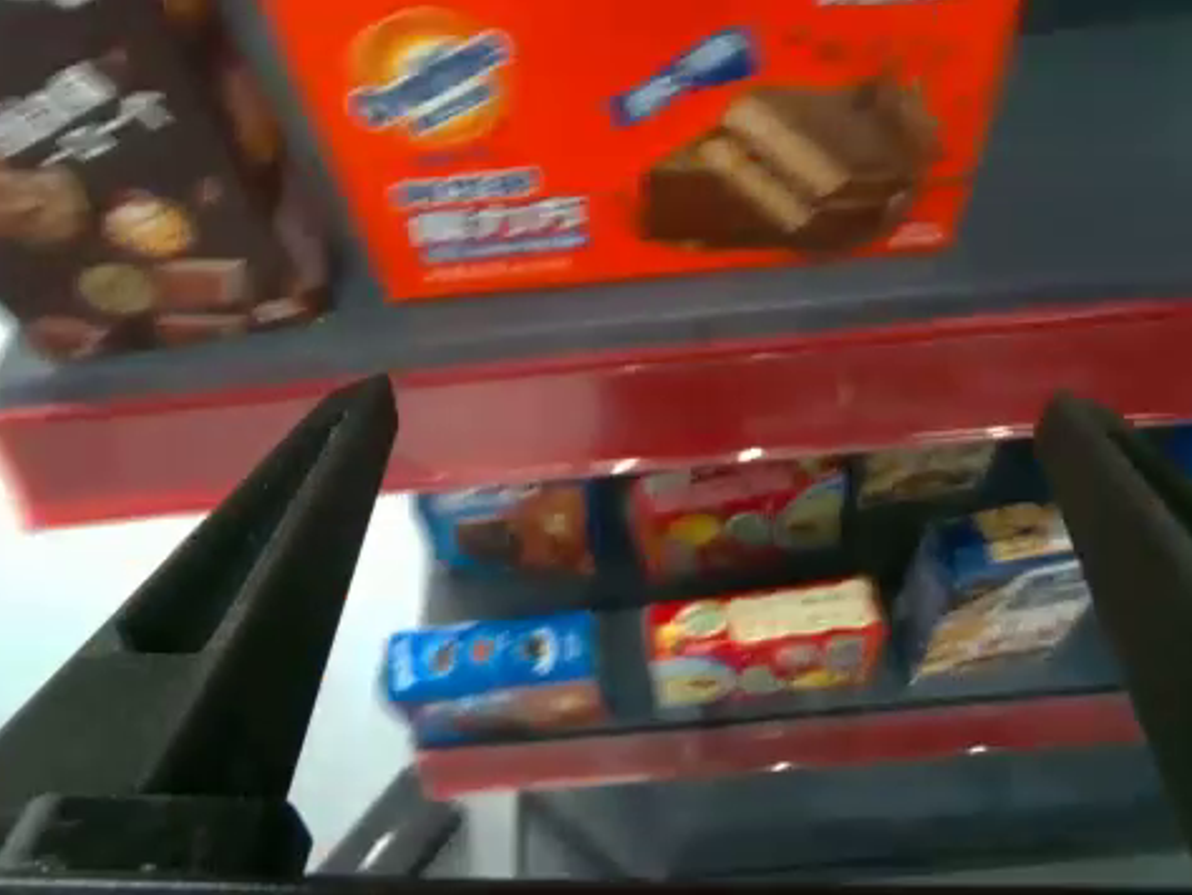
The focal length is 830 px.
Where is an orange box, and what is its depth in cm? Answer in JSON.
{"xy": [580, 137], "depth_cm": 15.1}
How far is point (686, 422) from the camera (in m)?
0.189
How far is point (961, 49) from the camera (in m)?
0.143
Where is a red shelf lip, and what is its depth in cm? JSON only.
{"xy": [1079, 722], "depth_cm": 47.1}
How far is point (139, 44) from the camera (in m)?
0.129
